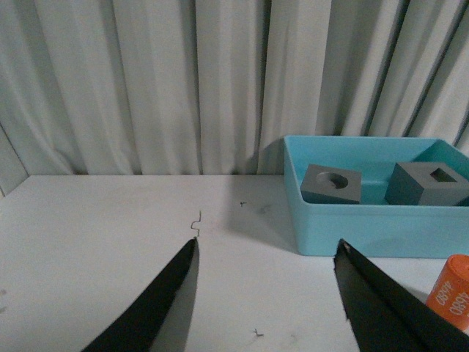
(1) On which side, left or right, of the fingers is the cylinder at (452, 291)?
Solution: For the cylinder at (452, 291), it's right.
(2) Along the approach direction, how far is the cylinder at (452, 291) past the fingertips? Give it in cm.
Solution: Looks like 13.9 centimetres.
